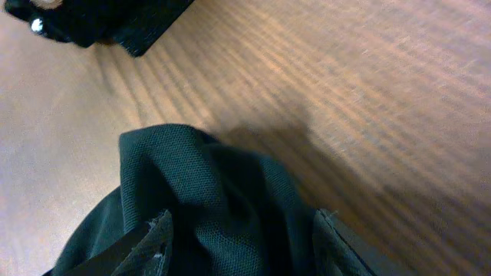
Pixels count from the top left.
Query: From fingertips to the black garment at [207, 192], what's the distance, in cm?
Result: 2.0 centimeters
